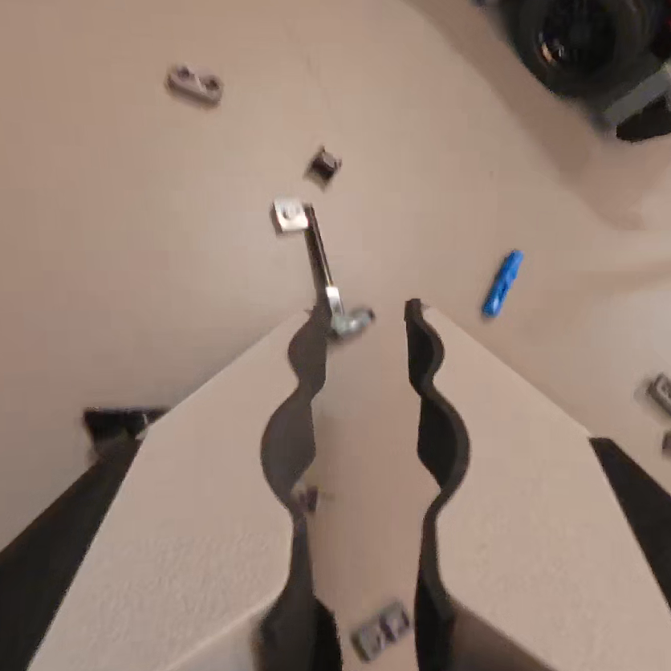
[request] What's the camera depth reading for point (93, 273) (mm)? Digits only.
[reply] 172
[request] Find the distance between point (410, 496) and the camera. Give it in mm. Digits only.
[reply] 184
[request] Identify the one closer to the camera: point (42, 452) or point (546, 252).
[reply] point (42, 452)
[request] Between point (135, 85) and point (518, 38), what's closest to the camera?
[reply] point (135, 85)
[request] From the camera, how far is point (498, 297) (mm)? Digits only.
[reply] 203
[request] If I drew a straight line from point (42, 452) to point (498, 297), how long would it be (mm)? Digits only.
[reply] 136
